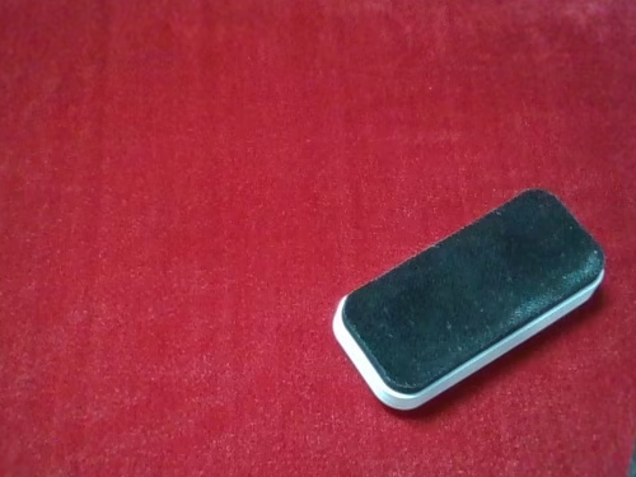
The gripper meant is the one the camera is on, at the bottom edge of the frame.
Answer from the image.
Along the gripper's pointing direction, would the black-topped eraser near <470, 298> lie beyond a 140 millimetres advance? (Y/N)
Y
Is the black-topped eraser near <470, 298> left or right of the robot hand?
right
